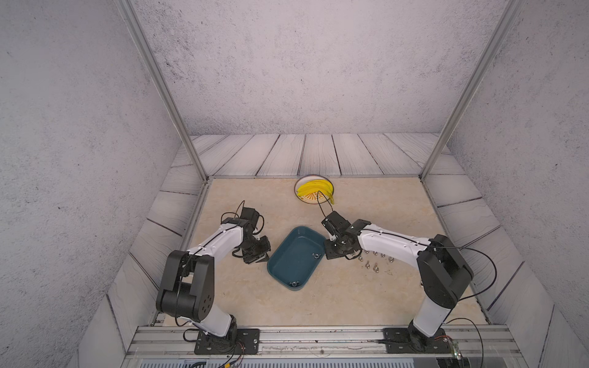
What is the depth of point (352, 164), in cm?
122.1
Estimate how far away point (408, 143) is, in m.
1.126
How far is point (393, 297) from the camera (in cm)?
84.3
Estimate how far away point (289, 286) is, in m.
0.849
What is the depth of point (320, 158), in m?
1.185
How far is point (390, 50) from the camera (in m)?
0.823
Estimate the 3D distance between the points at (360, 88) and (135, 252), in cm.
99.9
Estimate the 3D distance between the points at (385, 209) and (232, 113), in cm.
82.4
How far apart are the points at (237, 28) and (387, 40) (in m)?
0.509
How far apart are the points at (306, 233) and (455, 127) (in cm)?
79.9
